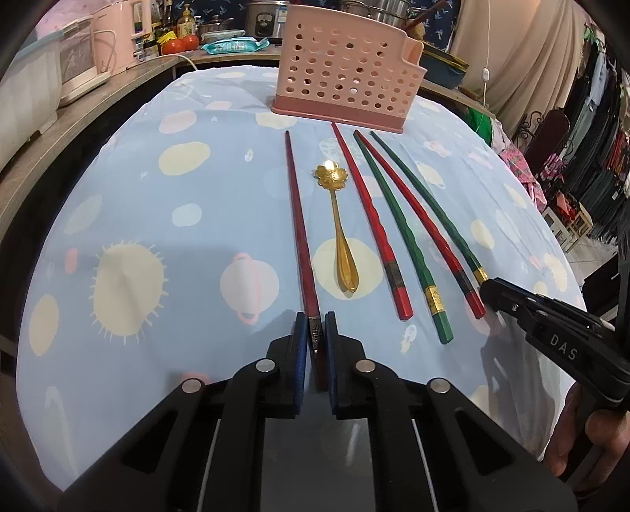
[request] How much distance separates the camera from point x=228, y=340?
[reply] 11.5 centimeters
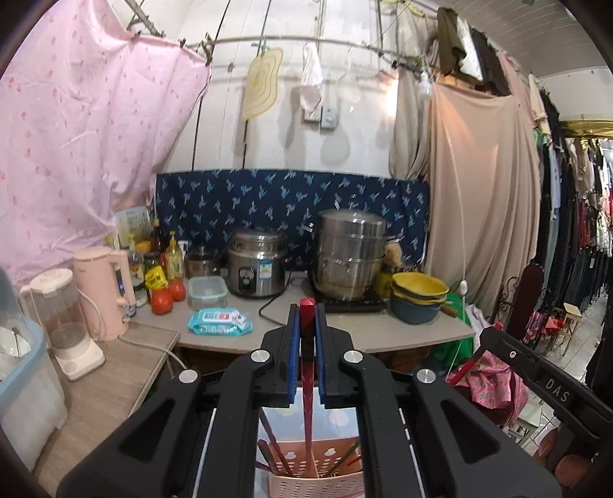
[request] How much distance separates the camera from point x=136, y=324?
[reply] 56.1 centimeters
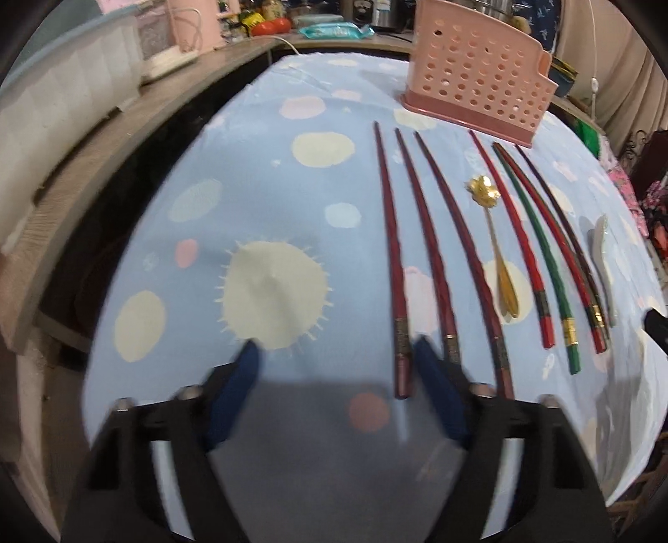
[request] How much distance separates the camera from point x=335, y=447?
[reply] 9.8 centimeters
